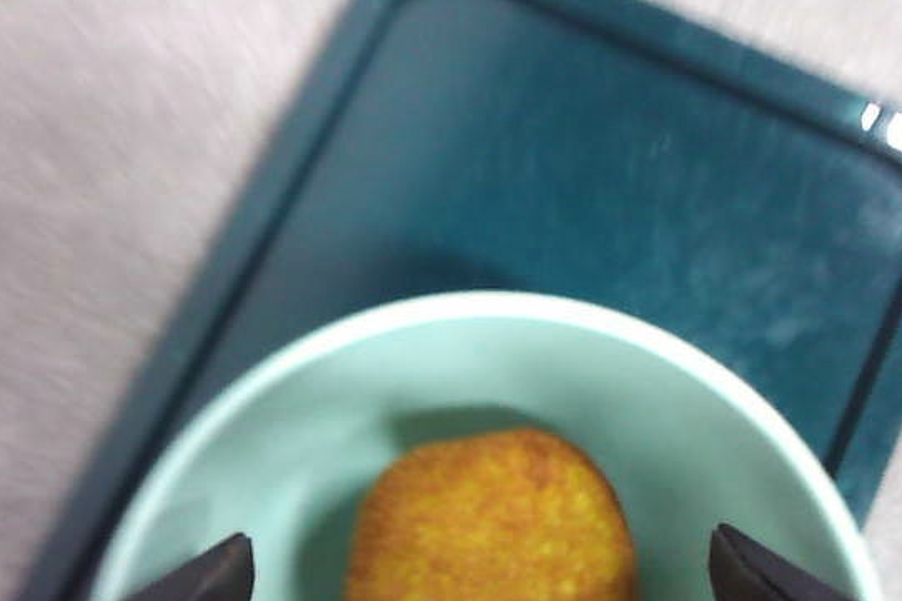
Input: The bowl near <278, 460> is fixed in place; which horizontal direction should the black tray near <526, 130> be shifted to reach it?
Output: Left
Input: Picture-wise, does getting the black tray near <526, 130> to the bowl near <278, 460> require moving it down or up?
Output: Down
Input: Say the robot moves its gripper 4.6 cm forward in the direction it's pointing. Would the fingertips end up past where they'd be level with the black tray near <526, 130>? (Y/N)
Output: N
